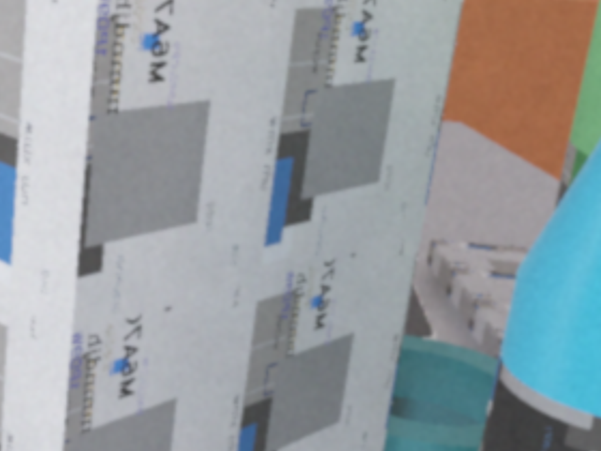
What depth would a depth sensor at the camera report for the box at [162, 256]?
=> It's roughly 322 mm from the lens.
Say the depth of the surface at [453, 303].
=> 704 mm.
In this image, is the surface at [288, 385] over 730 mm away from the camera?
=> no
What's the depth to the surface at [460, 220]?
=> 870 mm.
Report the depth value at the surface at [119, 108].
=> 295 mm or so.
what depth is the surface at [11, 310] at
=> Depth: 317 mm.
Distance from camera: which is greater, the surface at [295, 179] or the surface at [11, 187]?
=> the surface at [295, 179]
